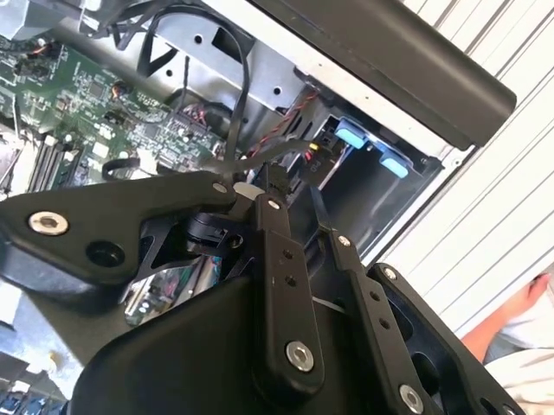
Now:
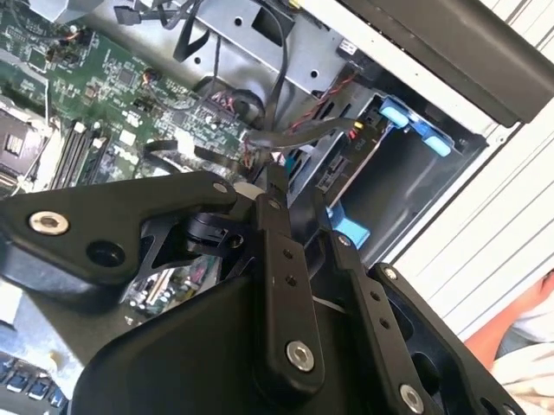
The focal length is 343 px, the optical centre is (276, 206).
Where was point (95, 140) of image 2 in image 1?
[67, 153]
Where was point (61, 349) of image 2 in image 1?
on the gripper
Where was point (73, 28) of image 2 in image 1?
[41, 41]
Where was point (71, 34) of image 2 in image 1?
[39, 47]
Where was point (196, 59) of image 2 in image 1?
[168, 71]
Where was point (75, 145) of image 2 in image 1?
[48, 157]
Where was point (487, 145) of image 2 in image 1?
[443, 168]
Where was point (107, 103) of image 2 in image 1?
[79, 116]
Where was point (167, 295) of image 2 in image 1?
[146, 305]
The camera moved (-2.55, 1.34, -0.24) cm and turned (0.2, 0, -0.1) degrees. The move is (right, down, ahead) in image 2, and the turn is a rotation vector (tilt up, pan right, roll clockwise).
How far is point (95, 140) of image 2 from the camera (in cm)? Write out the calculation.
Match in image 1: (67, 153)
Lens distortion: small
Corrected for the turn = (67, 153) rotated by (-0.2, 0, 0.1) degrees = (67, 154)
Parallax in x = 67 - 95 = -28 px
Pixels from centre = 67 - 276 = -209 px
Depth = (focal length * move right - pixels from centre * move ahead) / parallax = (343 * (-2.55) - (-209) * (-0.24)) / (-28) = (-874.65 - 50.16) / (-28) = -924.81 / (-28) = 33.0 cm
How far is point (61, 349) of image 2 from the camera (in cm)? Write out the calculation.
Match in image 1: it moves with the camera, so can't triangulate
Depth by eye: about 6.0 cm
